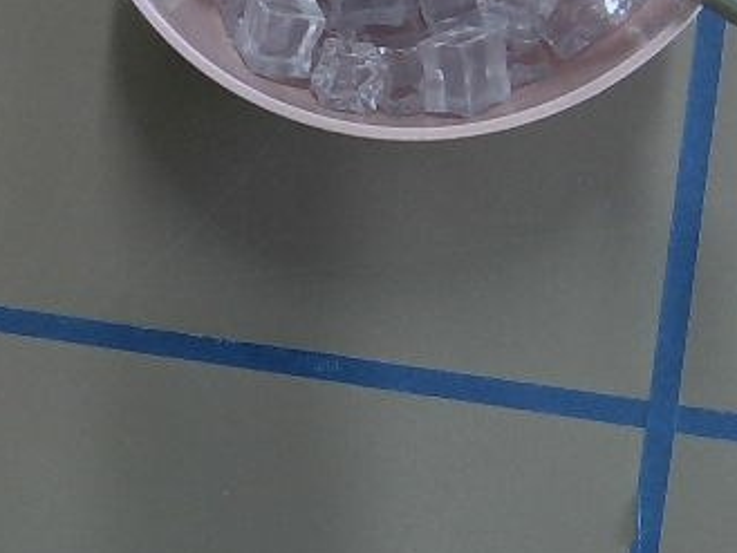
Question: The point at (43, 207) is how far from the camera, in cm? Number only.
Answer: 38.2

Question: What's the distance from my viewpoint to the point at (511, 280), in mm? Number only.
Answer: 382

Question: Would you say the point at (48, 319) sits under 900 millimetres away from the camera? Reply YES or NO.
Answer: YES

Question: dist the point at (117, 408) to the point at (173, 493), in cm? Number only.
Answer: 3.7

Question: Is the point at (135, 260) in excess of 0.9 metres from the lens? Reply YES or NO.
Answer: NO

